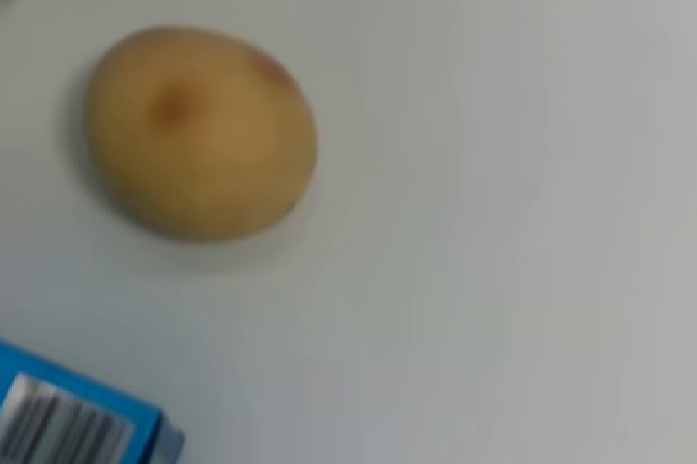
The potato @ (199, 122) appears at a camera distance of 29.9 centimetres.
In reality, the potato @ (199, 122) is 7.1 centimetres wide.
